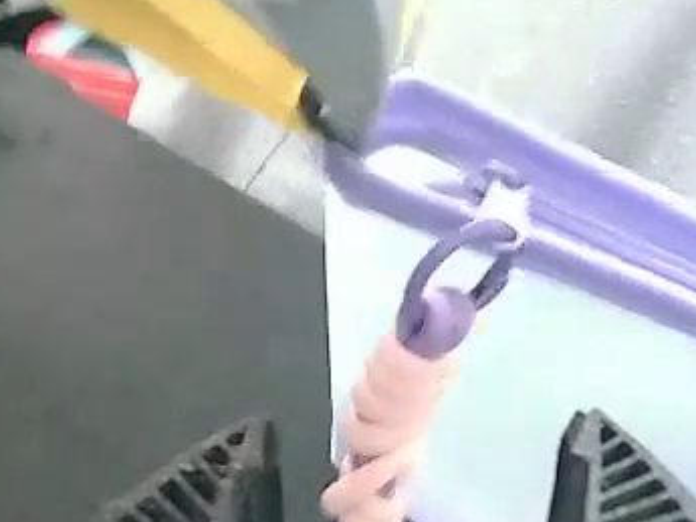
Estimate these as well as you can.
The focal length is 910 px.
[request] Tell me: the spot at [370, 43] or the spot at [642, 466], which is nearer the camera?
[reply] the spot at [642, 466]
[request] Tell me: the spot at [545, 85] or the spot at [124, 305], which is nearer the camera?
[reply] the spot at [124, 305]
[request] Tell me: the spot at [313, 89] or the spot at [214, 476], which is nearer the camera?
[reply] the spot at [214, 476]
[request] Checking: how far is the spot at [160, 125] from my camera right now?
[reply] 64.9 cm
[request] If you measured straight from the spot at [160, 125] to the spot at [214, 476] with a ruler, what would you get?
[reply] 56.3 cm
